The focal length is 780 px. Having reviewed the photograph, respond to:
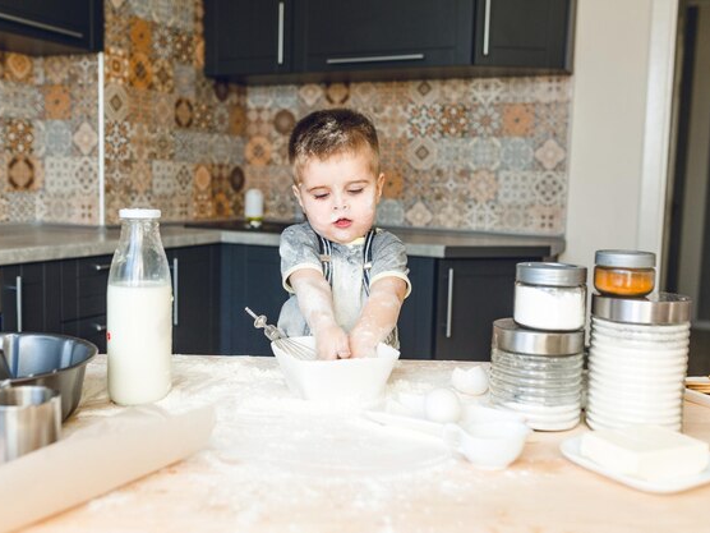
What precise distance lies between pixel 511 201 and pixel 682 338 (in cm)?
233

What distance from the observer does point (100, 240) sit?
239cm

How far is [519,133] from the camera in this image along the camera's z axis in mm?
3150

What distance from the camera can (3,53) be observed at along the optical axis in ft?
9.22

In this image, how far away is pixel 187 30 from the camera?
10.8ft

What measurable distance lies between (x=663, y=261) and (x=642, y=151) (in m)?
0.47

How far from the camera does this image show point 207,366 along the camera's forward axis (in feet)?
4.00

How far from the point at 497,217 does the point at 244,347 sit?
1.15 metres

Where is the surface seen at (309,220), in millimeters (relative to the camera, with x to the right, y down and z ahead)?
(-82, -83, 1417)

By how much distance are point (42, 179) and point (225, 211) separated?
0.88 m

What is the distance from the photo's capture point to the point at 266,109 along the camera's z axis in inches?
143

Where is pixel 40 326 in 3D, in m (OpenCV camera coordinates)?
(-0.89, 0.17, 2.19)

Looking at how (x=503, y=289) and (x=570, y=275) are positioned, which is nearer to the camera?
(x=570, y=275)

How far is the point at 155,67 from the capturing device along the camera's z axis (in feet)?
10.3

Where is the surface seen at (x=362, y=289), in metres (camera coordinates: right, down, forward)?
(0.01, 0.04, 1.52)

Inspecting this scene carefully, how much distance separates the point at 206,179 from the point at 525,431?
284cm

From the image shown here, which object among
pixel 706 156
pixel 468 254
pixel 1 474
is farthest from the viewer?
pixel 706 156

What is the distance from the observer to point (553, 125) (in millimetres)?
3099

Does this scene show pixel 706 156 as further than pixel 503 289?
Yes

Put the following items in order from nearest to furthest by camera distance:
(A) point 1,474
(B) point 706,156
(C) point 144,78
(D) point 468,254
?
(A) point 1,474 → (D) point 468,254 → (C) point 144,78 → (B) point 706,156

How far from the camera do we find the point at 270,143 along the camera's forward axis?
3.65m

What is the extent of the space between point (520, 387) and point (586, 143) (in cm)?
229

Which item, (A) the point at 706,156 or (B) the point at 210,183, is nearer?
(B) the point at 210,183
